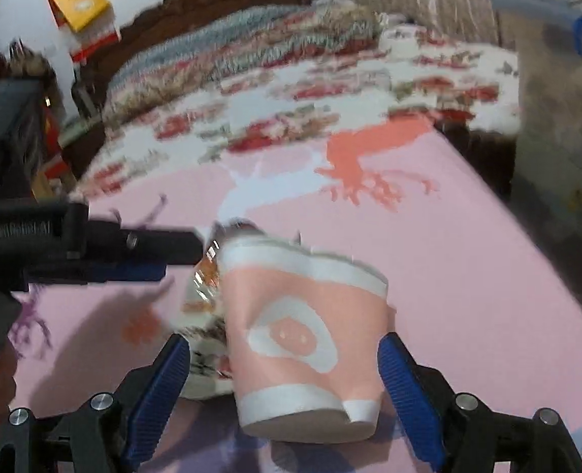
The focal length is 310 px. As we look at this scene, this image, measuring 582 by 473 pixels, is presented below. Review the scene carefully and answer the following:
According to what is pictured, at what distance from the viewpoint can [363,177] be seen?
0.947ft

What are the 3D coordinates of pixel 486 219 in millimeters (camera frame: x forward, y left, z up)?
(203, -148, 16)

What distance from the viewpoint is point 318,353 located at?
115mm

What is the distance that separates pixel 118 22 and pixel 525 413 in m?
2.461

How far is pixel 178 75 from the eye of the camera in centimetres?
118.6

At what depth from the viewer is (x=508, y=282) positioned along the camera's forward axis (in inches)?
6.24

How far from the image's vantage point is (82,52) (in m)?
1.534

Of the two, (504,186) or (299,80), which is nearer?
(504,186)

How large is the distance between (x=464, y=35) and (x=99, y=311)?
147.7cm

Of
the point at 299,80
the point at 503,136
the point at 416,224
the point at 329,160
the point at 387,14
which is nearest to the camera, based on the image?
the point at 416,224

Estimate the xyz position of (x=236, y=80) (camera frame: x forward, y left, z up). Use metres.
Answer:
(1.134, 0.210, 0.631)

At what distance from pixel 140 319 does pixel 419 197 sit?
0.783ft

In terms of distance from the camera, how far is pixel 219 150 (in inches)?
22.94

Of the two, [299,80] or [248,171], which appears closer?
[248,171]

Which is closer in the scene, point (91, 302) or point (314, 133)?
point (91, 302)

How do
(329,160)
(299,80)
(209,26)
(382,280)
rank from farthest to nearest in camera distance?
(209,26)
(299,80)
(329,160)
(382,280)

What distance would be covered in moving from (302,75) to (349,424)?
104.1 centimetres

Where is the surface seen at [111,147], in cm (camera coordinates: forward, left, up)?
(89.1, 58.9, 31.0)

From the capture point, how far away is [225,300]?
0.399ft

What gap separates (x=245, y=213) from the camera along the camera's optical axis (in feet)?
0.917

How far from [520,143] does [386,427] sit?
0.459m

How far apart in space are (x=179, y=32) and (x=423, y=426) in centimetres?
231.3

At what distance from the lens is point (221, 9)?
66.11 inches
